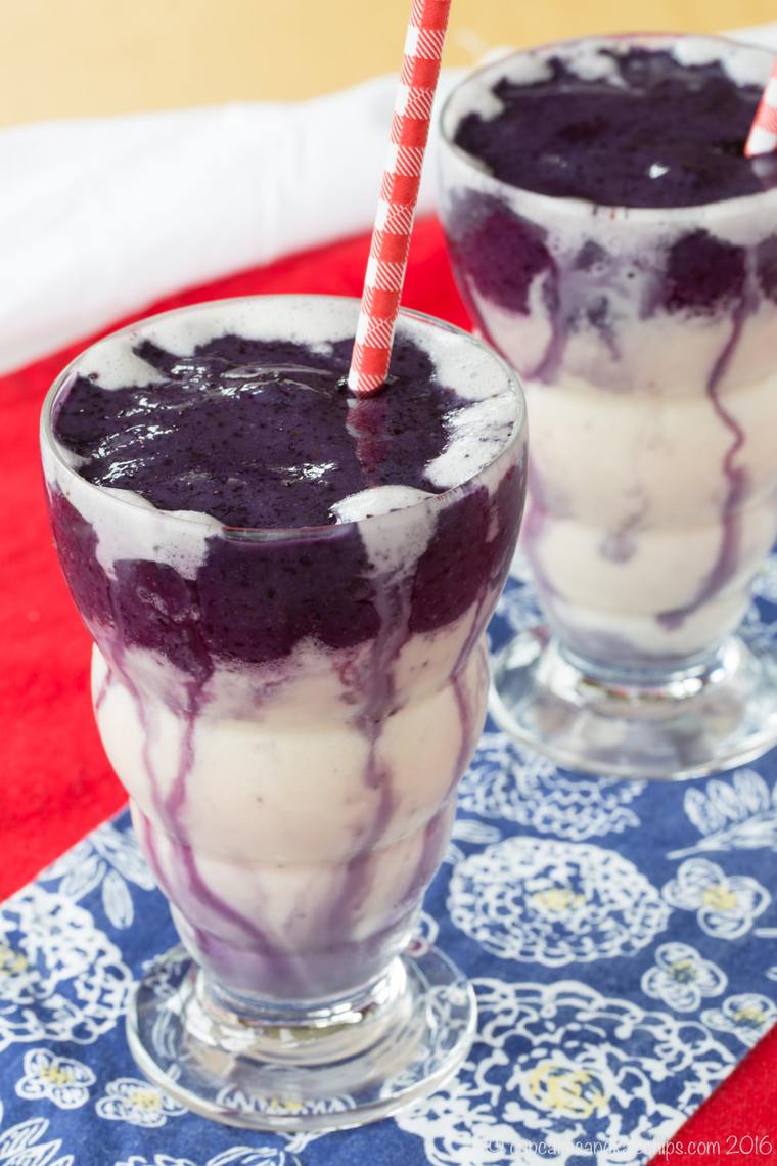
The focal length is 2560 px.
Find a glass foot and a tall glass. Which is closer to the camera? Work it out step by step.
Glass foot: pixel (302, 1045), depth ≈ 55.0 cm
Tall glass: pixel (292, 746), depth ≈ 49.1 cm
Compare the depths: 49.1 < 55.0
Answer: tall glass
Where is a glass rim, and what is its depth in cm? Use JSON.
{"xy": [294, 530], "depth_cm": 45.8}
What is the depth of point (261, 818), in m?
0.500
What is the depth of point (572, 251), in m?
0.587
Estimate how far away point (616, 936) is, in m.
0.574
